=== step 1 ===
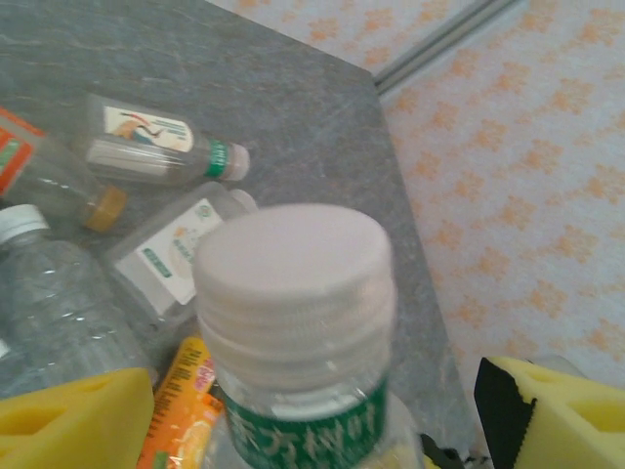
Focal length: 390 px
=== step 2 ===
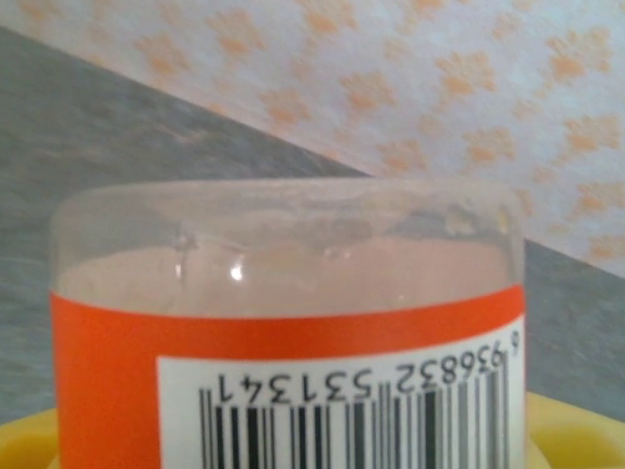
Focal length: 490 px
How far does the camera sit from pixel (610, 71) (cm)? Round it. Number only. 43
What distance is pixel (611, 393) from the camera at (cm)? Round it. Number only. 54
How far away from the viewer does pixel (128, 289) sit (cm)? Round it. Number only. 5
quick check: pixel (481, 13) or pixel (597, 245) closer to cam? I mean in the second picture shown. pixel (481, 13)
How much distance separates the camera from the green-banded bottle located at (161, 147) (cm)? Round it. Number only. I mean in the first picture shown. 34
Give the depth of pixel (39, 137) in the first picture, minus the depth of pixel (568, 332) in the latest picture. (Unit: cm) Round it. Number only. -28
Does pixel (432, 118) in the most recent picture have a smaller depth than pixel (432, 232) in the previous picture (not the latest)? yes
